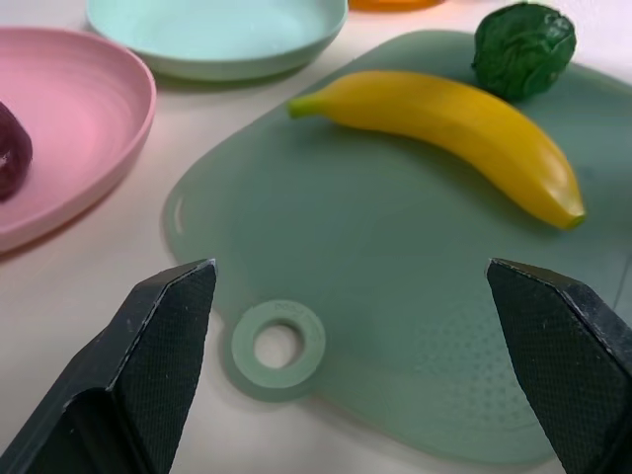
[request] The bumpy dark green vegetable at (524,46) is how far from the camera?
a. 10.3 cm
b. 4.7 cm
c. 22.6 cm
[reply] c
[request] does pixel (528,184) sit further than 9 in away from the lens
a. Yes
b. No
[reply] b
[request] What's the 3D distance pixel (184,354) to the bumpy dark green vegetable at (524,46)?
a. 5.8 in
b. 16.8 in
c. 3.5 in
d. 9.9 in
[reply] d
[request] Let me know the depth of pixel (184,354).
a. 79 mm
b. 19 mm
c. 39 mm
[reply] a
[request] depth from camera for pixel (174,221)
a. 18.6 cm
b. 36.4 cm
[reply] a
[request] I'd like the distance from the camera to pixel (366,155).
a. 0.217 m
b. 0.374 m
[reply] a
